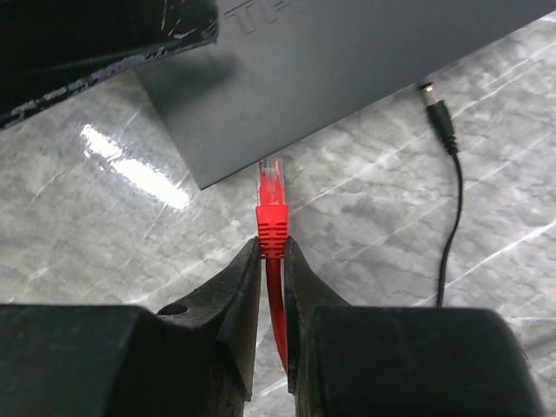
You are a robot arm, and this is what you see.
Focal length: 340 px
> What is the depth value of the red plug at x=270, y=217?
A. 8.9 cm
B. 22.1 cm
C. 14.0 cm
C. 14.0 cm
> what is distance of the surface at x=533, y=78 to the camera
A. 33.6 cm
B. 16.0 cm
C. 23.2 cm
B. 16.0 cm
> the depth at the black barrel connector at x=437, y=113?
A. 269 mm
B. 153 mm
B. 153 mm
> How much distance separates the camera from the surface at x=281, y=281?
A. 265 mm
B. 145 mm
B. 145 mm
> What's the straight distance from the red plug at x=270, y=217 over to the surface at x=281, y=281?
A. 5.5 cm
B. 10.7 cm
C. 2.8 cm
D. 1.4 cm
C. 2.8 cm
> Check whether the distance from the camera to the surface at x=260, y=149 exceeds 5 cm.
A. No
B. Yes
B. Yes
